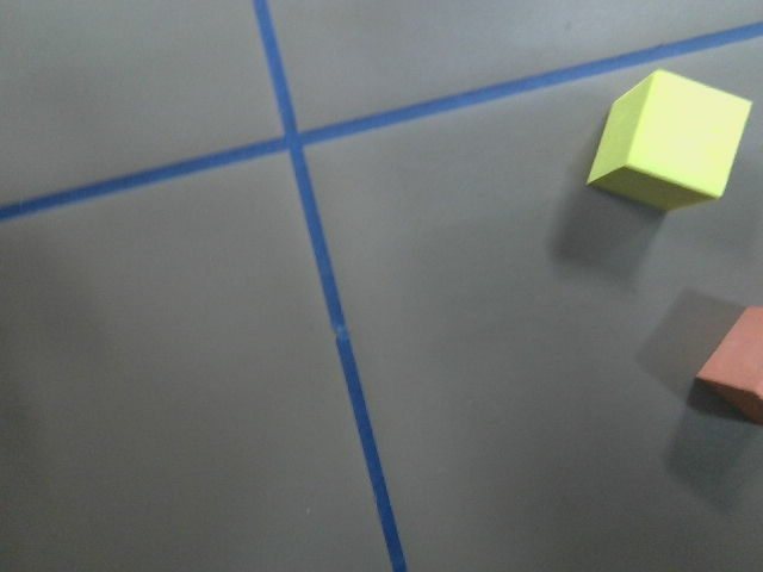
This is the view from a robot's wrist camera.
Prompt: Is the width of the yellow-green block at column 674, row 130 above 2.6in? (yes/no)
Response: yes

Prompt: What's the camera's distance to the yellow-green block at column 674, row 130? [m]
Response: 0.331m

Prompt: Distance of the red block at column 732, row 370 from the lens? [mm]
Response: 369mm

